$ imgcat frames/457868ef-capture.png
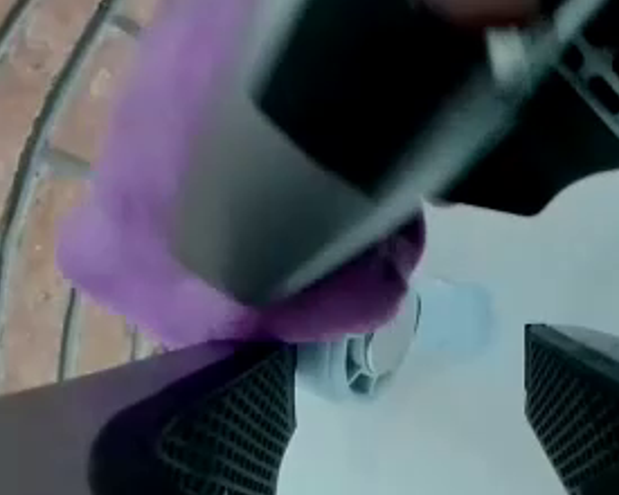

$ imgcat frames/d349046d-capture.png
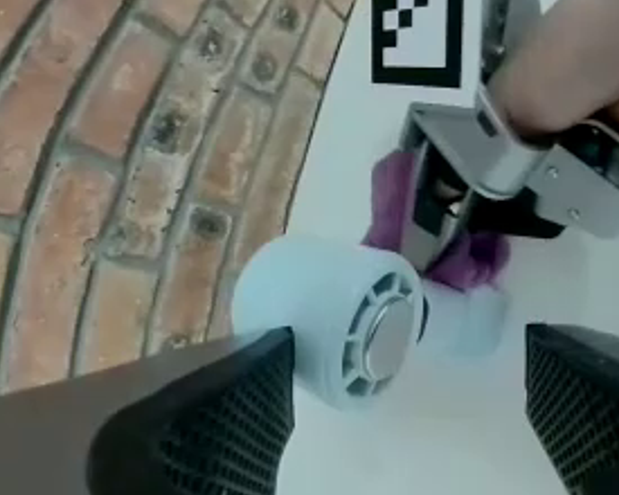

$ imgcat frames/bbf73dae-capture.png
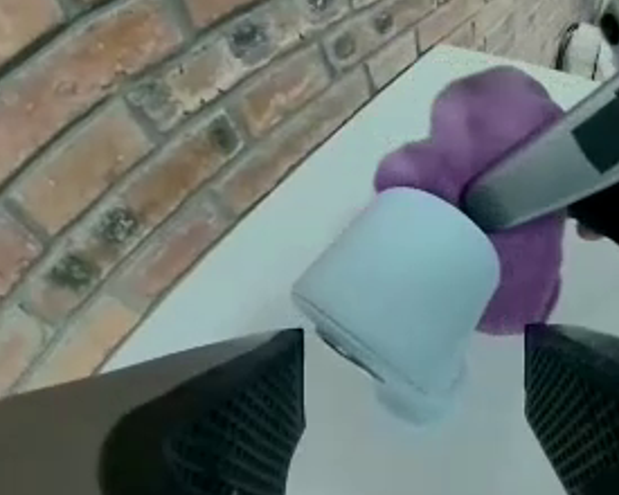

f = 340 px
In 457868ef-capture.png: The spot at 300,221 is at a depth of 6 centimetres.
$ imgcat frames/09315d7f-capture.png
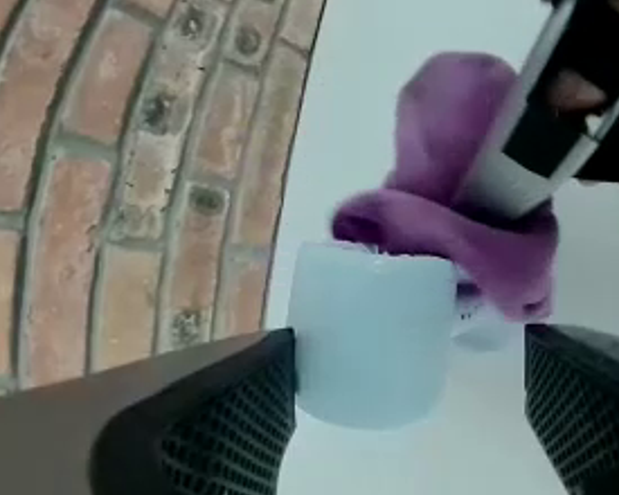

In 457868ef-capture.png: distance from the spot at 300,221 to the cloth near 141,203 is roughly 6 centimetres
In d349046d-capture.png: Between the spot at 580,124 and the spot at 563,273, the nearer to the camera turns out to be the spot at 580,124.
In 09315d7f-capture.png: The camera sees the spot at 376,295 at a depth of 9 centimetres.
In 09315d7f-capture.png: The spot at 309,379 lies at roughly 10 centimetres from the camera.
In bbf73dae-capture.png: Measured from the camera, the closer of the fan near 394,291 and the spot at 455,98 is the fan near 394,291.
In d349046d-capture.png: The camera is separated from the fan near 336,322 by 10 centimetres.
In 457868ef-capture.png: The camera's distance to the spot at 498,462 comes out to 22 centimetres.
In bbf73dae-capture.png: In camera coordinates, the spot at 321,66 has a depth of 34 centimetres.
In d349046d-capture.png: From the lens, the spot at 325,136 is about 39 centimetres away.
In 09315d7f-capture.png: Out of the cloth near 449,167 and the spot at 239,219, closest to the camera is the cloth near 449,167.
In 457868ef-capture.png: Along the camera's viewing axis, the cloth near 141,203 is 10 centimetres out.
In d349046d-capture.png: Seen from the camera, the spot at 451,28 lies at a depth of 10 centimetres.
